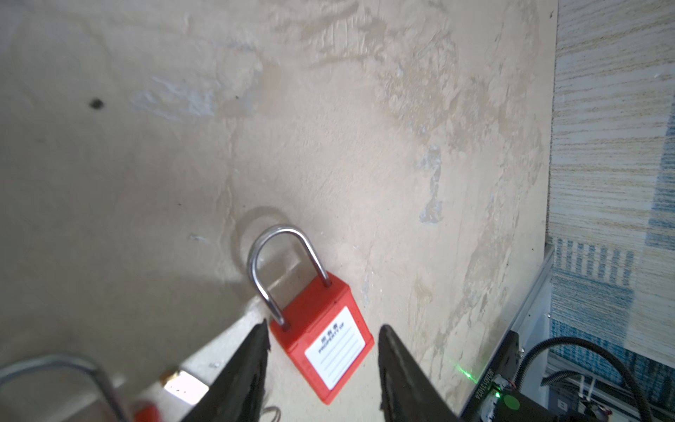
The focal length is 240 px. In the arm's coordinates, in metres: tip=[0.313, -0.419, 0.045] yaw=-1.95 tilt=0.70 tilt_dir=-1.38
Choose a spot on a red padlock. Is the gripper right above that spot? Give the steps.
Red padlock: pixel (321, 339)
Going straight down, the gripper lands at: (304, 323)
Error right in the image ≈ 0.008 m
Error up in the image ≈ -0.010 m
Image right, in the arm's axes = (cos(yaw), sin(yaw)) = (cos(-1.95), sin(-1.95)) = (-0.370, -0.929)
Image up, in the arm's axes = (-sin(yaw), cos(yaw)) = (0.929, -0.370)
Move = error right × image right + error up × image up = 0.008 × (-0.370, -0.929) + (-0.010) × (0.929, -0.370) = (-0.012, -0.004) m
New position = tip + move = (0.313, -0.419) + (-0.012, -0.004) = (0.301, -0.423) m
Distance to move = √((-0.012)² + (-0.004)²) = 0.013 m
Lined up (within 0.02 m)? 0.013 < 0.02, so yes
